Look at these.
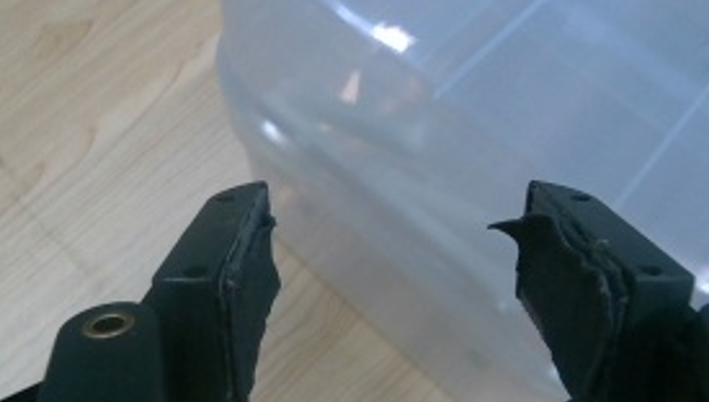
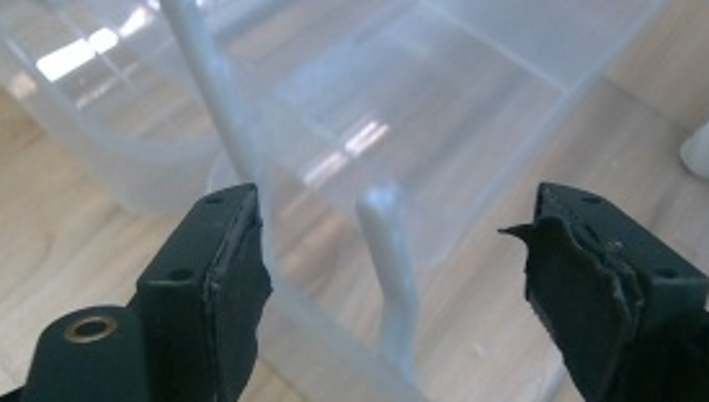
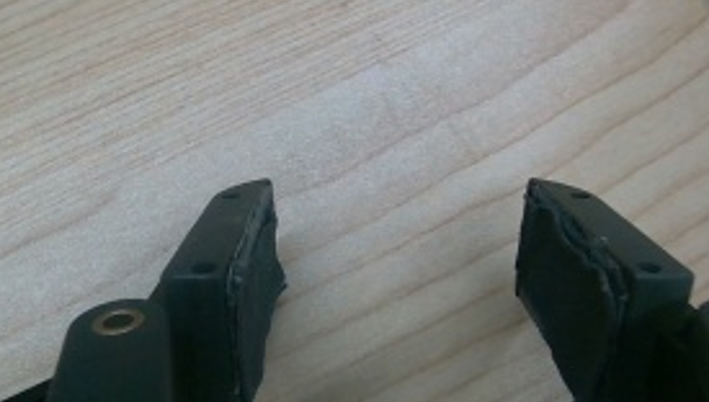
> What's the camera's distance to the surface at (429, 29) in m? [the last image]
0.13 m
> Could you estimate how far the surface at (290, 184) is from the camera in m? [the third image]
0.11 m
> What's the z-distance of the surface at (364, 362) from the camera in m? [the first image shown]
0.27 m
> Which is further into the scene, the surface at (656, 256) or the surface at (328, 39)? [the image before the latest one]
The surface at (328, 39)
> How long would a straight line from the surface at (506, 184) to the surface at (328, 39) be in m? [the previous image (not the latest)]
0.15 m
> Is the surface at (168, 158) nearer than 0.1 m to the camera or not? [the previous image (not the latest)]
Nope
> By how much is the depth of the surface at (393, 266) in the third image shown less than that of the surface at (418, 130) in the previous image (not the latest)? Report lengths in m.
0.23 m
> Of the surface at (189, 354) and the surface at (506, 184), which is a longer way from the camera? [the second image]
The surface at (506, 184)
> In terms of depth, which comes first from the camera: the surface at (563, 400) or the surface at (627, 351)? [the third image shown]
The surface at (627, 351)
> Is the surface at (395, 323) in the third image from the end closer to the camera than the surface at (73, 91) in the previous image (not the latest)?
Yep
